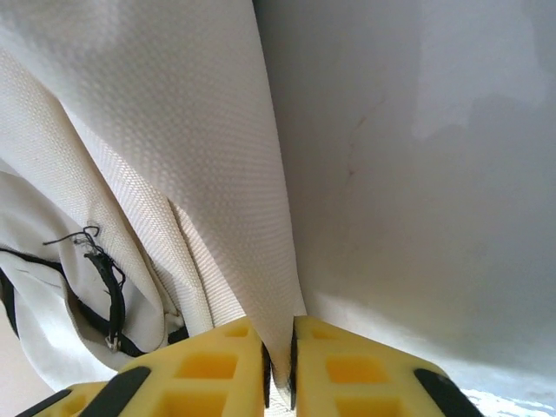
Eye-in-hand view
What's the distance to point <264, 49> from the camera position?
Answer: About 7.9 cm.
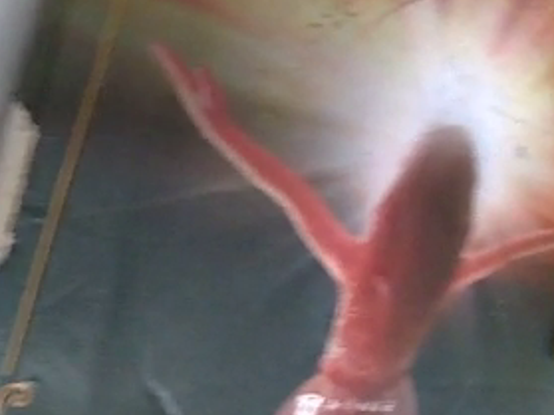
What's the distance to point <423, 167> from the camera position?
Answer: About 13.8 cm.
